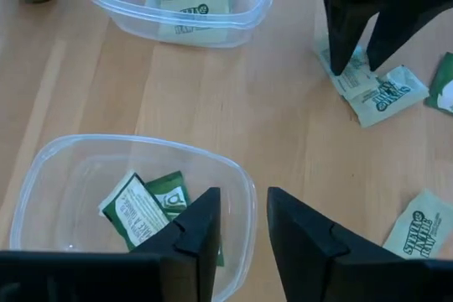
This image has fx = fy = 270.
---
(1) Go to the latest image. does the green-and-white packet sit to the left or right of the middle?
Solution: Right.
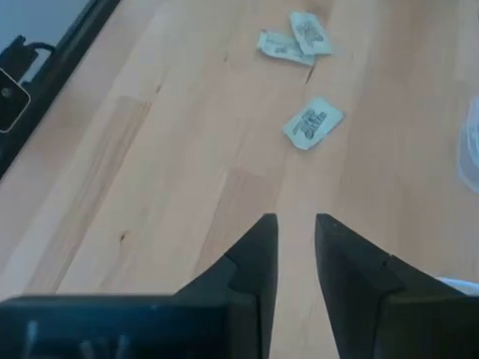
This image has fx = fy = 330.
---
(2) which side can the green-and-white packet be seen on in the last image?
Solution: Right.
